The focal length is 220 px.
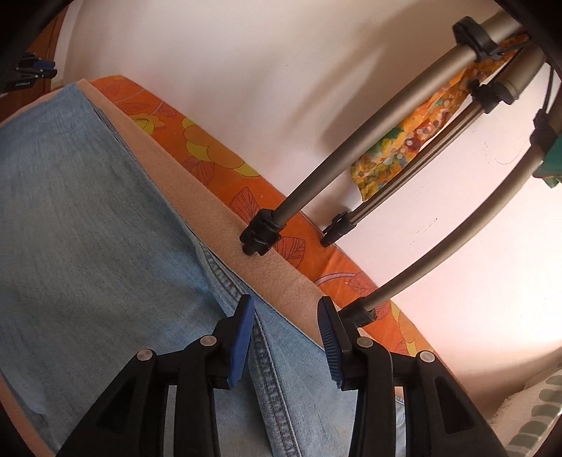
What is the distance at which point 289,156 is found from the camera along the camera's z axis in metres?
0.234

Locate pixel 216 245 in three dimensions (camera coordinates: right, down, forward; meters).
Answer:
(-0.057, 0.002, 0.179)

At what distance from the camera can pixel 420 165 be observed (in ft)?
0.512

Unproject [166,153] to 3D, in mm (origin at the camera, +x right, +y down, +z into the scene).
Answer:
(-133, -101, 205)

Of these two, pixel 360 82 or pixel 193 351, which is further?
pixel 360 82

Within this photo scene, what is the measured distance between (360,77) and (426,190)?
0.133 m

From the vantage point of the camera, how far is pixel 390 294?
15.6 centimetres

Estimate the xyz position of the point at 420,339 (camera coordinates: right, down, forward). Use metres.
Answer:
(0.219, 0.155, 0.271)

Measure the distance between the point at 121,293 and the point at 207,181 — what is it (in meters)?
0.156

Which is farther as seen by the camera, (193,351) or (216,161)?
(216,161)

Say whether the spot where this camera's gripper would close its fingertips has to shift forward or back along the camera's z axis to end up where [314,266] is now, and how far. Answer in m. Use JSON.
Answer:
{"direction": "forward", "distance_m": 0.107}

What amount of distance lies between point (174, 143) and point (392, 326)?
0.376 m

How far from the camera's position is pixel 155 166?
0.611 ft

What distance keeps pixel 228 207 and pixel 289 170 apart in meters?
0.086

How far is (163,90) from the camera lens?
9.53 inches

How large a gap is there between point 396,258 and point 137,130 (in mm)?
369

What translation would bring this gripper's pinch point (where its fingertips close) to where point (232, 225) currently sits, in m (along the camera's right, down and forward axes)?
(-0.049, -0.053, 0.070)

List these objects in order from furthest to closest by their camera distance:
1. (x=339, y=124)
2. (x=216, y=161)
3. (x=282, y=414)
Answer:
(x=216, y=161) > (x=339, y=124) > (x=282, y=414)

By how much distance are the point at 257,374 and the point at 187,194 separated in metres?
0.167

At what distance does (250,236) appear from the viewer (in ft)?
0.570

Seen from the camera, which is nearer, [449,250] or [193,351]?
[193,351]

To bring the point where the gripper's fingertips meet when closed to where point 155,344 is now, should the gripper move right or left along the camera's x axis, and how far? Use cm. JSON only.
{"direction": "left", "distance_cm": 8.3}

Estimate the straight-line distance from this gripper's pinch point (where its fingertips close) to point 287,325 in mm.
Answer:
55

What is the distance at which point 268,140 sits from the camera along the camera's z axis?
0.231 metres

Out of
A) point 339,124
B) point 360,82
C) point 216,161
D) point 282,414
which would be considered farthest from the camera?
point 216,161

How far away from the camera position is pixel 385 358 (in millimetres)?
61

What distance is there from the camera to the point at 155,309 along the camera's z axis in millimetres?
119
